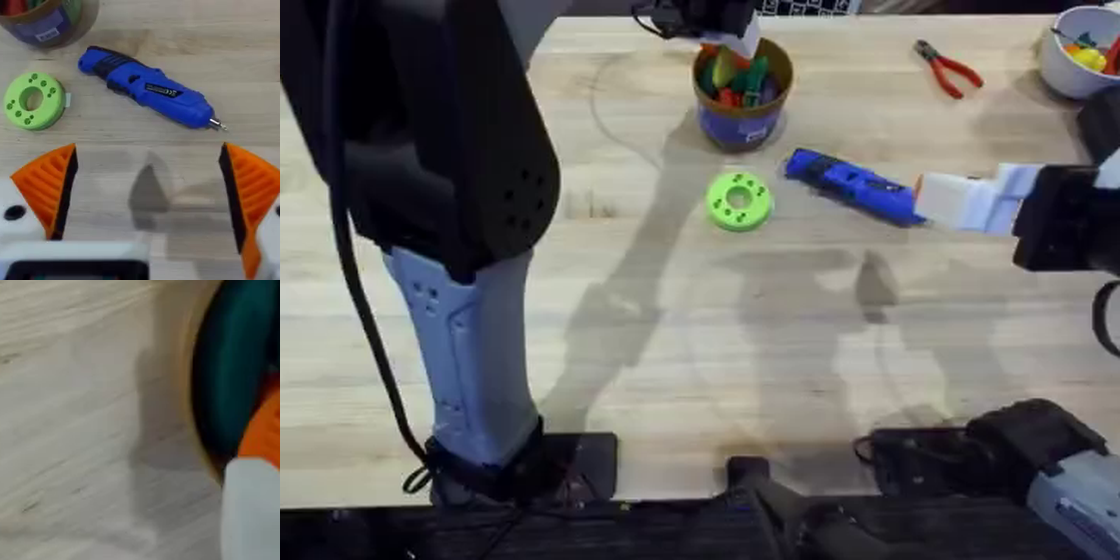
viewer distance to pixel [141, 496] (m)	0.32
viewer distance to pixel [123, 421] (m)	0.31
viewer distance to pixel [35, 417] (m)	0.31
viewer distance to pixel [101, 372] (m)	0.31
